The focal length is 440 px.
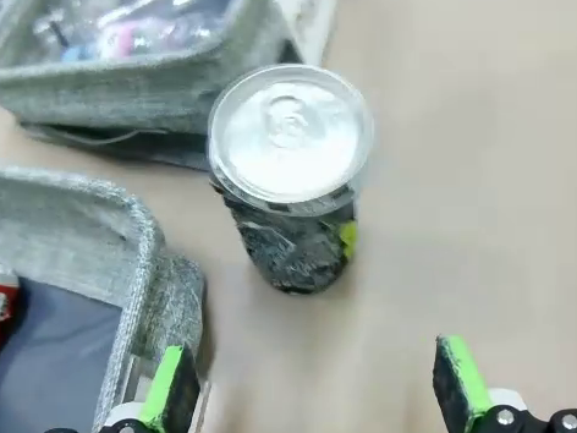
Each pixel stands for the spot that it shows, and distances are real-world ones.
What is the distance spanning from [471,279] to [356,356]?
0.082m

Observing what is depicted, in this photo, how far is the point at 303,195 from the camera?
0.451 feet

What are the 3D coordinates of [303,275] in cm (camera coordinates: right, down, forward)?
(0.8, 3.0, 22.5)

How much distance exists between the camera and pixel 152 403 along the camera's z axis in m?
0.105

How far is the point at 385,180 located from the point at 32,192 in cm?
21.1

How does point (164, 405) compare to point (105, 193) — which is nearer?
point (164, 405)

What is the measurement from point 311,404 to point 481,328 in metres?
0.105

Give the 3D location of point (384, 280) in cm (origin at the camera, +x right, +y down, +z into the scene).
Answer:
(5.5, 3.7, 24.9)

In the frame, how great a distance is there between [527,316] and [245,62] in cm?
21.8

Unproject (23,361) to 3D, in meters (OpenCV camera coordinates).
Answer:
(-0.164, 0.087, 0.231)

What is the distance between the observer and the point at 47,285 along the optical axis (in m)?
0.252

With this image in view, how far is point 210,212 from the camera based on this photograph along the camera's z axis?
0.276 meters

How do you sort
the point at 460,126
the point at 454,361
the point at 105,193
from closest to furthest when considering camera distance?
the point at 454,361 → the point at 105,193 → the point at 460,126

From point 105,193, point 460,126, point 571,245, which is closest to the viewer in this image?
point 105,193

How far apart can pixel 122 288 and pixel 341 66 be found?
0.221 metres

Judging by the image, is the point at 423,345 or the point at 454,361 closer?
the point at 454,361

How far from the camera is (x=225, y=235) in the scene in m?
0.269

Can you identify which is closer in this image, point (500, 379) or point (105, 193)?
point (105, 193)

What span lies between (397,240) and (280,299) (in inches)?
3.06

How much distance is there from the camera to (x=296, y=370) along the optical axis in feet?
0.756

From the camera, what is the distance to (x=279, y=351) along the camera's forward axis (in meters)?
0.235

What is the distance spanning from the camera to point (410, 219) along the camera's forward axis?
0.265 meters

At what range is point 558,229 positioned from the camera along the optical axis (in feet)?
0.839
